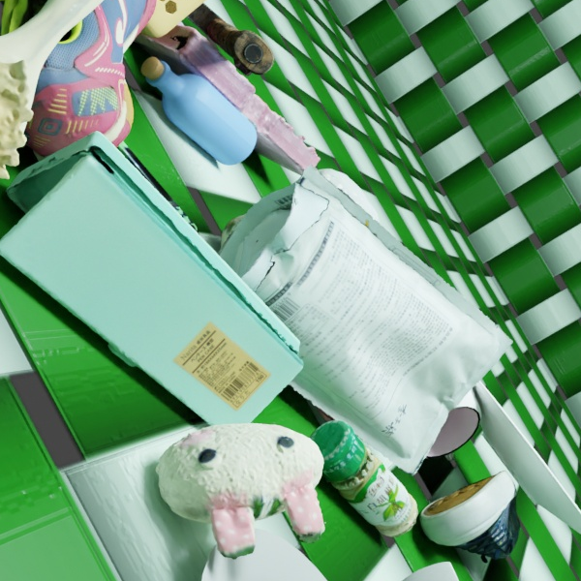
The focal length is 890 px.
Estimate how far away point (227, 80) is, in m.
0.874
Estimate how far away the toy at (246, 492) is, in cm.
46.8
